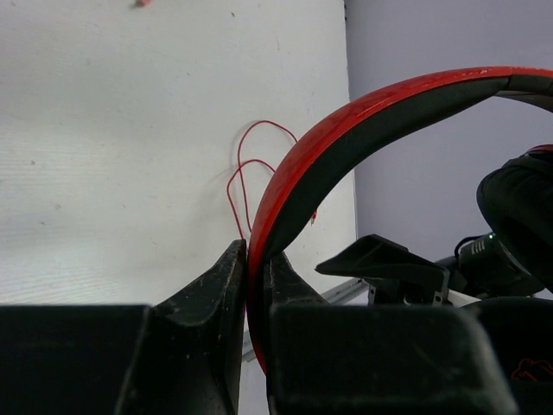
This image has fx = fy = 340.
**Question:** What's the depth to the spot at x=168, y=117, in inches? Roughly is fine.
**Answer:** 16 inches.

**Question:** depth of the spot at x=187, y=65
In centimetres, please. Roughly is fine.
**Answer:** 44 centimetres.

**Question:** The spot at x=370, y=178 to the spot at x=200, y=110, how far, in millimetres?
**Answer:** 544 millimetres.

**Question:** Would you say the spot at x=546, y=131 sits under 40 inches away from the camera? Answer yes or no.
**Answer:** Yes.

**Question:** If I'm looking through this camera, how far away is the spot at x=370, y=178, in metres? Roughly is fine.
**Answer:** 0.87 metres.

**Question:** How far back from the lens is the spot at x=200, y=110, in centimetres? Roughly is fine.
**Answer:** 46 centimetres.

